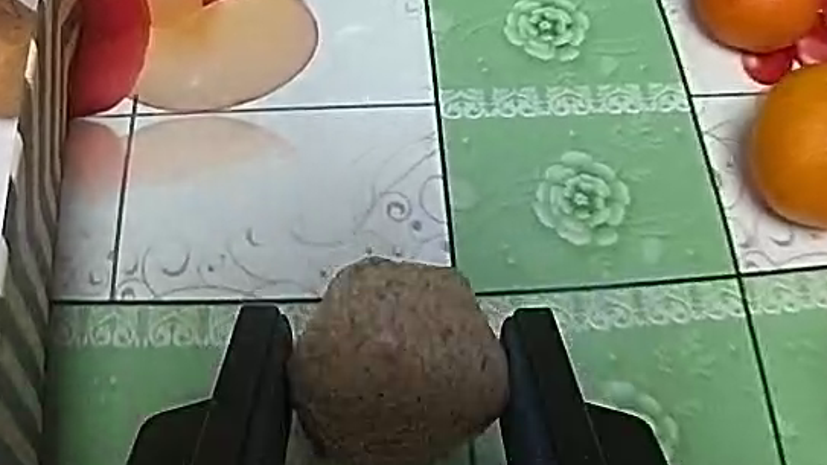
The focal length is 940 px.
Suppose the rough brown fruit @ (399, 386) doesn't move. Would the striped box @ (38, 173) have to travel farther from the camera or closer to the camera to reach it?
closer
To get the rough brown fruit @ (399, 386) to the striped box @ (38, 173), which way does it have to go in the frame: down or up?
up
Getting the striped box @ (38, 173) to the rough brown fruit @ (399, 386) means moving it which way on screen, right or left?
right
